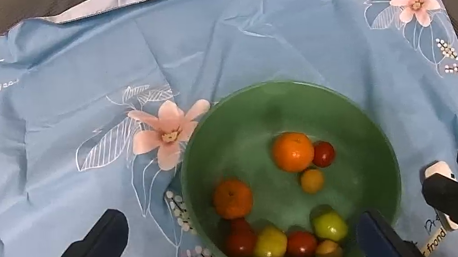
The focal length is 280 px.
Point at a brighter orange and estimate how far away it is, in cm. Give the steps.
Position in the image: (293, 151)
Endpoints: (271, 152), (313, 152)
Apparent size = 313 − 271 = 42 px
True size ≈ 4.6 cm
Depth = focal length × true size / apparent size = 280 × 4.6 / 42 = 30.7 cm
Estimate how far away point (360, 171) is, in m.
0.293
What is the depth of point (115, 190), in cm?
28.9
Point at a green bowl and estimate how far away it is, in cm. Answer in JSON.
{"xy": [231, 143], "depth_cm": 30.3}
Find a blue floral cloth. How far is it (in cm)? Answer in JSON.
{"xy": [38, 129], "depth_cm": 32.1}
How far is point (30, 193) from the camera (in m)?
0.253
